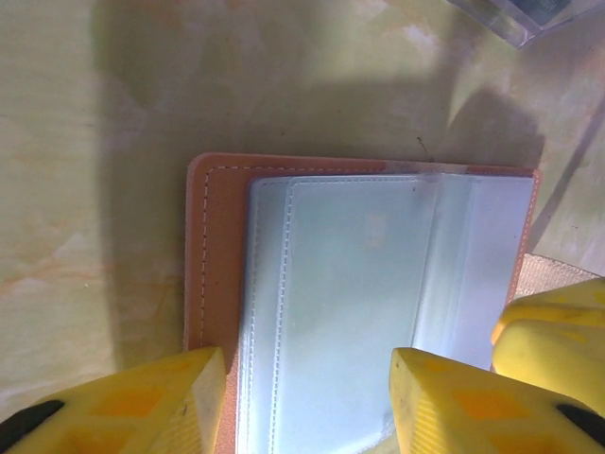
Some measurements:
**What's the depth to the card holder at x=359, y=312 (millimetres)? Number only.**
109

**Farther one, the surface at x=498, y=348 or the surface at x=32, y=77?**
surface at x=498, y=348

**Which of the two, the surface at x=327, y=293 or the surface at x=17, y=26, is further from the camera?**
surface at x=327, y=293

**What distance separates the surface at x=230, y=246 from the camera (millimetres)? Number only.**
85

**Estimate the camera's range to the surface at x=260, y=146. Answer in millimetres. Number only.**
91

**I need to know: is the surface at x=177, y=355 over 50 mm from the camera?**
Yes

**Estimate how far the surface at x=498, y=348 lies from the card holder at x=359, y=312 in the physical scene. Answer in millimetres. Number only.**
37

